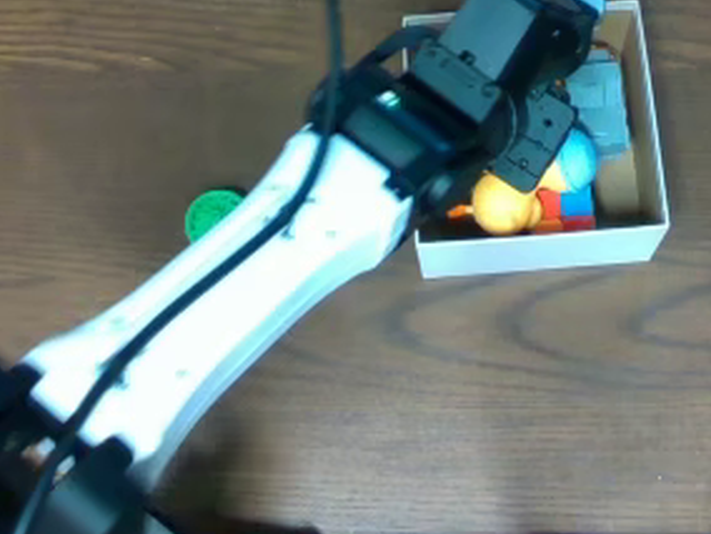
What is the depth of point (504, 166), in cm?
71.7
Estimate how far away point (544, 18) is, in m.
0.59
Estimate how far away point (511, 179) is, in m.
0.72
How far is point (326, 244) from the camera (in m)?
0.49
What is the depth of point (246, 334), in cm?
46.4
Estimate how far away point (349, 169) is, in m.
0.52
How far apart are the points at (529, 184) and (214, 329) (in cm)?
29.9
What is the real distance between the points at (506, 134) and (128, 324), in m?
0.27
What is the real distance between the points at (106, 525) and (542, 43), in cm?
32.0
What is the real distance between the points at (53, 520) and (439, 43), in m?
0.29
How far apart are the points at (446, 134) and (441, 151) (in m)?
0.01
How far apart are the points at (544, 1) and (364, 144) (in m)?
0.12
